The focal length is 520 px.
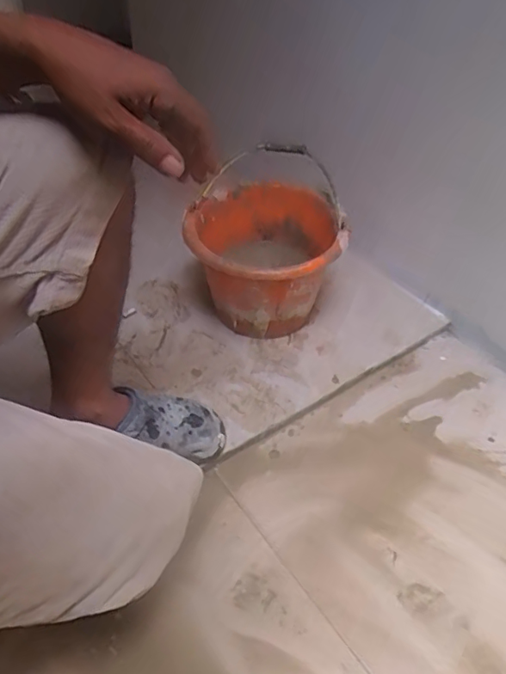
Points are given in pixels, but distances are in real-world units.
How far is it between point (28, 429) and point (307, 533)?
402 mm

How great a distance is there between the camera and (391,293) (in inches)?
40.19

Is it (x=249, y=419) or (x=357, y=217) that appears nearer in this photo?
(x=249, y=419)

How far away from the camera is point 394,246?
1.01 metres

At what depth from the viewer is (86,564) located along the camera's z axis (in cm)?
41.0

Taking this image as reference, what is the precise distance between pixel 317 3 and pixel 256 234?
407mm

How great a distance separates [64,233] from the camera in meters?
0.45

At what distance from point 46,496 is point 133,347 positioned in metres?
0.49

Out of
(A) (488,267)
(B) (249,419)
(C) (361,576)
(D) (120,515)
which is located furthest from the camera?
(A) (488,267)

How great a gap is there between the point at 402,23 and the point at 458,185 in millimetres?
260

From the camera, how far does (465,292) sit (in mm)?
943

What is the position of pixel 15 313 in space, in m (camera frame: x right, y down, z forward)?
(-0.224, -0.022, 0.494)

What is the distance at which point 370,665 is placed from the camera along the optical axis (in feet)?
1.93

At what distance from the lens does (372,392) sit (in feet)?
2.85

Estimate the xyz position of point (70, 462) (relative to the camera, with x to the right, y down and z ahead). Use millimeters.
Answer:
(-155, 107, 441)

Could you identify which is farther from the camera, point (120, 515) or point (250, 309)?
point (250, 309)

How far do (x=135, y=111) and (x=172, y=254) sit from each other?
66.9 cm

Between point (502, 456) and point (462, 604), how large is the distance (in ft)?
0.81

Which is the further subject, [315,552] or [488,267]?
[488,267]

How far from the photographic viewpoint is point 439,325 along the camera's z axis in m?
0.97

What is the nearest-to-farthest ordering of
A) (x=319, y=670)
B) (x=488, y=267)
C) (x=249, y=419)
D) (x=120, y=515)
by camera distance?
(x=120, y=515)
(x=319, y=670)
(x=249, y=419)
(x=488, y=267)

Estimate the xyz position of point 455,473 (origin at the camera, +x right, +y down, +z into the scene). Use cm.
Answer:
(30.0, 20.2, 77.3)

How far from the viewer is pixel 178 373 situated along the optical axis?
85.4 cm
